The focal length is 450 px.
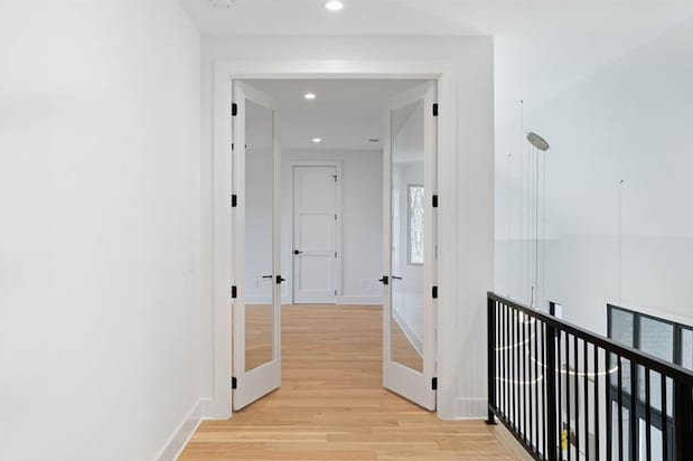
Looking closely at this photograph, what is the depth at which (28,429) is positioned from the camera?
129cm

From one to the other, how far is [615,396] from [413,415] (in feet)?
15.3

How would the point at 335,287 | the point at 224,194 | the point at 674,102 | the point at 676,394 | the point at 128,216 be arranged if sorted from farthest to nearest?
the point at 335,287, the point at 674,102, the point at 224,194, the point at 128,216, the point at 676,394

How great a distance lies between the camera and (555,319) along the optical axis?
7.13ft

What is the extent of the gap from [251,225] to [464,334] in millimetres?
1594

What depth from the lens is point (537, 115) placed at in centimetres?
502

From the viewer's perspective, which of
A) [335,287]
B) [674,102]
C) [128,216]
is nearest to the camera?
[128,216]

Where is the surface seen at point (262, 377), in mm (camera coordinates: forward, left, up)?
(3428, 637, -1116)

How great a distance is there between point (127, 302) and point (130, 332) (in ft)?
0.47

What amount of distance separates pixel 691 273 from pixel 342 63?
4787mm

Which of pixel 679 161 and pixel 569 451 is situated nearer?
pixel 569 451

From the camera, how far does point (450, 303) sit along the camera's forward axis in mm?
3071

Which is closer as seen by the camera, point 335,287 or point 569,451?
point 569,451

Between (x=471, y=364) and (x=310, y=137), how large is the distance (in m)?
4.49

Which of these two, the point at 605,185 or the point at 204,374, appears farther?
the point at 605,185

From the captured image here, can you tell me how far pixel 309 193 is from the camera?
7930 millimetres

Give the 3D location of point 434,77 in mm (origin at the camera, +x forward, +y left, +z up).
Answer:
(3115, -608, 1051)

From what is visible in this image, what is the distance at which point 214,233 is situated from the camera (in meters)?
3.03

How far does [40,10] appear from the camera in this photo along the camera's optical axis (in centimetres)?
134

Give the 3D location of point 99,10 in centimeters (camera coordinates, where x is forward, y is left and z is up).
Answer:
(167, 92, 82)

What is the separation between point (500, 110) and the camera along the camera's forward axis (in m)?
5.12

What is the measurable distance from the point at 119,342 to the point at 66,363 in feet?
1.23

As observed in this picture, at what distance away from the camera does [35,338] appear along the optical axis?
131cm
